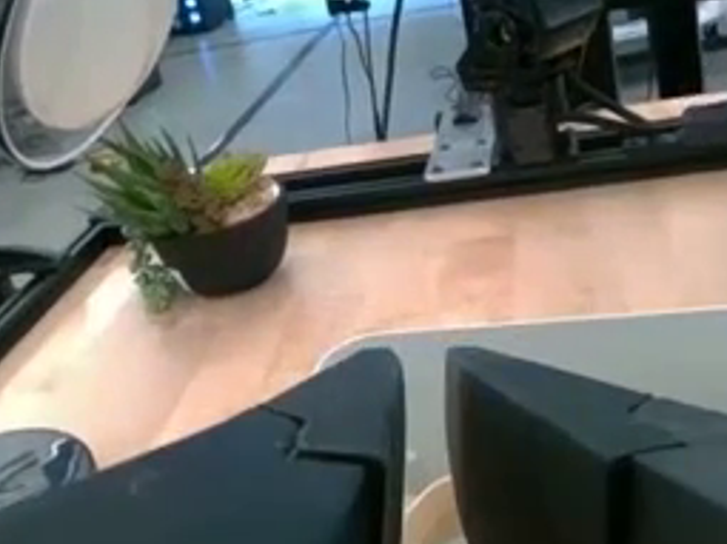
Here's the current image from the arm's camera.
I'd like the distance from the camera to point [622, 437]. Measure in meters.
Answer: Its depth is about 0.067 m.
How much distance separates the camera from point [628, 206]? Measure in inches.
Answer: 25.4 in from the camera.
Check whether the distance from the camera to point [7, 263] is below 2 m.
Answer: Yes
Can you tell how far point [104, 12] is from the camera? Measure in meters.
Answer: Its depth is about 0.346 m.
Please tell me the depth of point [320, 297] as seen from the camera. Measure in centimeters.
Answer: I'd estimate 61.6 cm.
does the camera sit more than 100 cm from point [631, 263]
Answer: No
